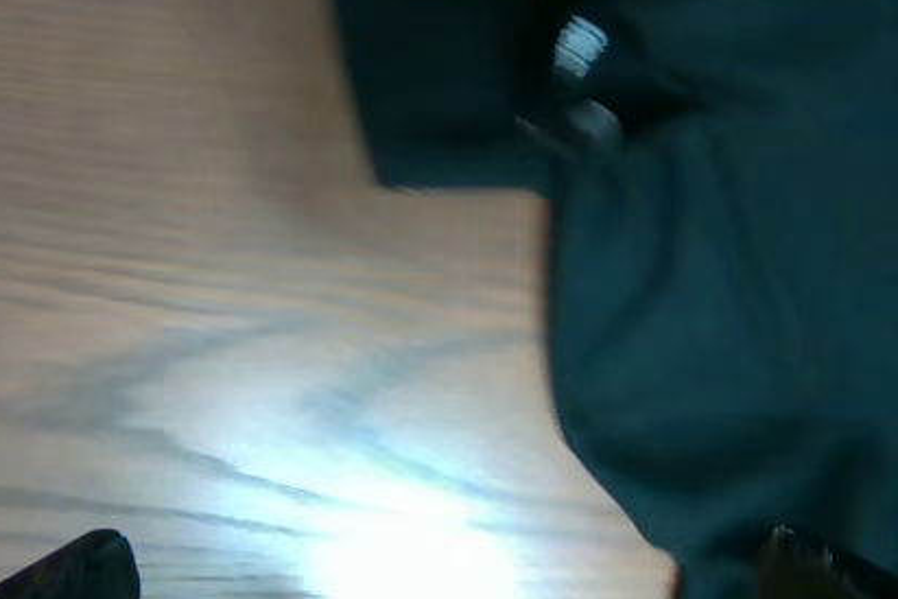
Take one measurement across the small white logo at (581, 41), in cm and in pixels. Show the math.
Real size ≈ 2.1 cm
Edge pixels: (563, 67), (594, 25)
Apparent size = √((594 − 563)² + (67 − 25)²) = 52 px
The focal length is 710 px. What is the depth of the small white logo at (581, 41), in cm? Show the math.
Distance = focal length × real size / apparent size = 710 × 2.1 / 52 = 28.7 cm
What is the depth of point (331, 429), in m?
0.280
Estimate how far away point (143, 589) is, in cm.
27.5
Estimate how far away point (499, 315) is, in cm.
28.5
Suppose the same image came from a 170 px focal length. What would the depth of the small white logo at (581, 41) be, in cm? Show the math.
Distance = focal length × real size / apparent size = 170 × 2.1 / 52 = 6.9 cm
